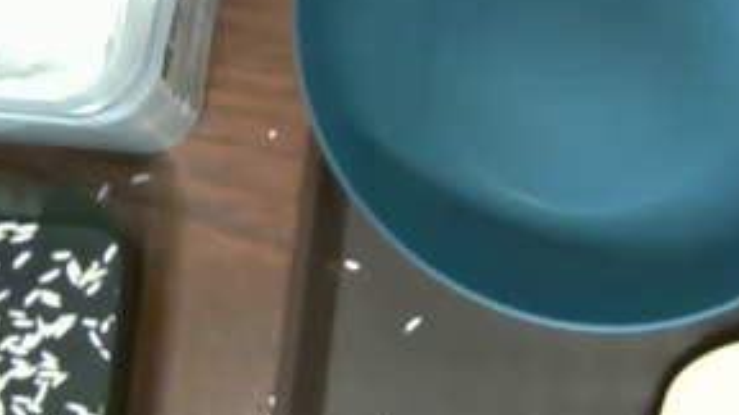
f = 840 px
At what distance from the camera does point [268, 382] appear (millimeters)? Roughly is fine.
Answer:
301
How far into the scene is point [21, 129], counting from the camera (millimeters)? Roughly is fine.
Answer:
289
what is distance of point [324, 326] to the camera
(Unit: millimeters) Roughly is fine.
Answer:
300
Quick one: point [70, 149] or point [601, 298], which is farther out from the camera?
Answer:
point [70, 149]
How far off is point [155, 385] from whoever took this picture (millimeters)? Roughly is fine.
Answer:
302
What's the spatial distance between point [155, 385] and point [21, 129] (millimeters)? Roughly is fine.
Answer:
94
